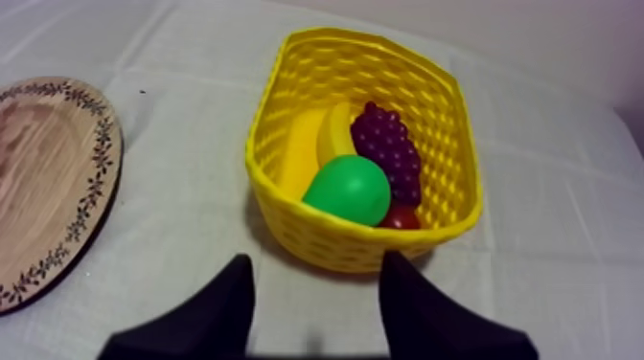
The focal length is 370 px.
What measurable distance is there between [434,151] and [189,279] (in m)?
0.260

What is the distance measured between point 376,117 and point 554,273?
0.272 meters

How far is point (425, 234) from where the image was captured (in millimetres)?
234

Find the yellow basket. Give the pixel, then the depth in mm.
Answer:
(316, 230), 239 mm

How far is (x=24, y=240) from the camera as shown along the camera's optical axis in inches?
9.97

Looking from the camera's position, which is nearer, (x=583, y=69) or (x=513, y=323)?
(x=513, y=323)

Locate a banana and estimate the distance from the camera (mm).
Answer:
(338, 132), 368 mm

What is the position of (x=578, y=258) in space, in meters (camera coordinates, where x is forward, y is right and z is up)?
(0.385, 0.306, -0.095)

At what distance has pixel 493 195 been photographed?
1.343 feet

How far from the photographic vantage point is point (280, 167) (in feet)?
1.168

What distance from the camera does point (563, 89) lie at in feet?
2.005

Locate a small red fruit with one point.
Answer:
(402, 219)

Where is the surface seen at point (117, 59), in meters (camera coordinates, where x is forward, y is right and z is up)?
(0.411, -0.283, 0.160)

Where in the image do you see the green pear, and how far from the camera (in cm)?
(348,190), 28.1 cm

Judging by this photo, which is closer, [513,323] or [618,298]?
[513,323]

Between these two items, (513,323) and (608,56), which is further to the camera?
(608,56)

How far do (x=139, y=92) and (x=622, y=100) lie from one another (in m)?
0.915

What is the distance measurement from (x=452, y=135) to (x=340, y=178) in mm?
130

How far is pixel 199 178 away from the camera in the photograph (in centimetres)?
34.2

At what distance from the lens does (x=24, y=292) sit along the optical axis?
8.85 inches

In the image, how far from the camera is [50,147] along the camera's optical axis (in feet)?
1.038
